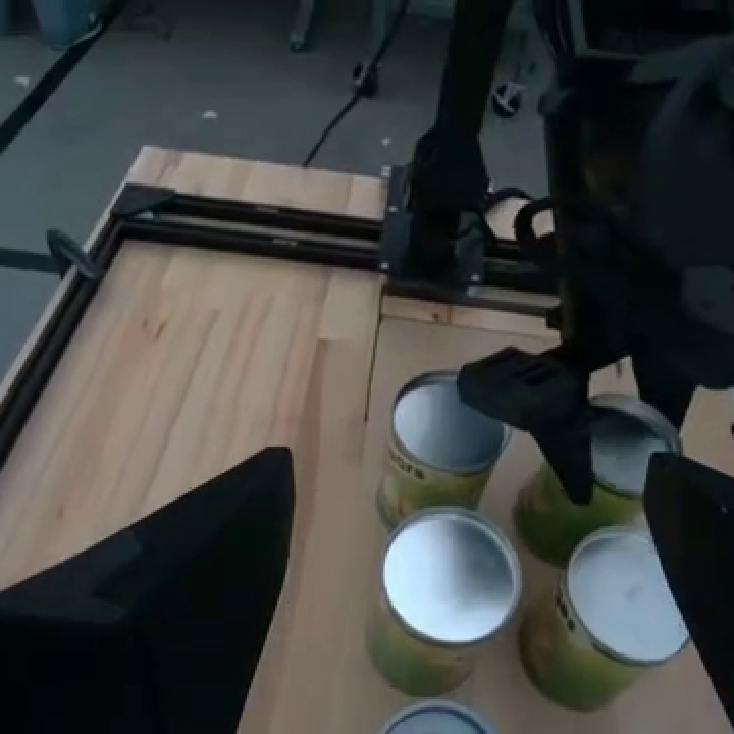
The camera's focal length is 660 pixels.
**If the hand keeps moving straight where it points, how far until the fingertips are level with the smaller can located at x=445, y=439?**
Around 238mm.

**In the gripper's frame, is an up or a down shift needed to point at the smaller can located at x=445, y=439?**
Down.

